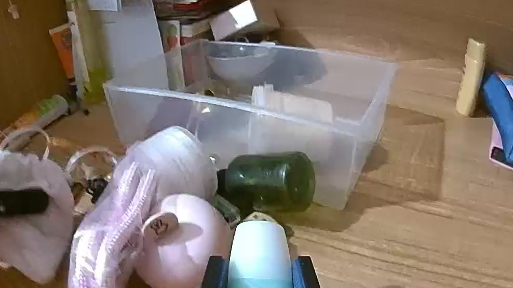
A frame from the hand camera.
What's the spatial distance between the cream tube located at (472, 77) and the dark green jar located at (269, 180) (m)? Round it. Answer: roughly 0.30 m
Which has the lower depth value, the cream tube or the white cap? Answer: the white cap
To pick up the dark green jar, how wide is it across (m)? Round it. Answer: roughly 0.04 m
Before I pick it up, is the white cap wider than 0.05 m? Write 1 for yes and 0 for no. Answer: 0
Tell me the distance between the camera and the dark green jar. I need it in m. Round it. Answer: roughly 0.21 m
